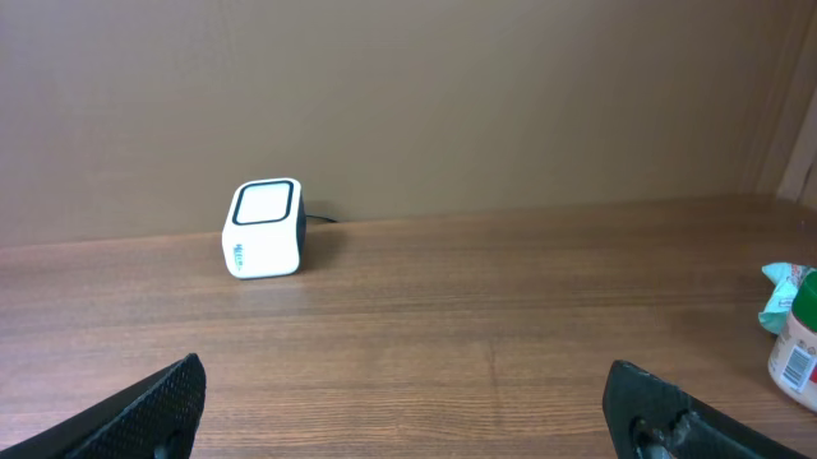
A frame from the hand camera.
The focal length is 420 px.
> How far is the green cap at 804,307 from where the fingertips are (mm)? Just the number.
338
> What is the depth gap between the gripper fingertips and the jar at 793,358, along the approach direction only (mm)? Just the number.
158
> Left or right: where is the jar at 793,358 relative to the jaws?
right
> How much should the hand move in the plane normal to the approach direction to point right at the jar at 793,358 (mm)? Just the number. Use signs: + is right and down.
275, 135
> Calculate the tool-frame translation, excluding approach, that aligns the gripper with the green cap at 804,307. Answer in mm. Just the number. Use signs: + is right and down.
277, 98
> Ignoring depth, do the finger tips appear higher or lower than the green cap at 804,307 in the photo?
lower
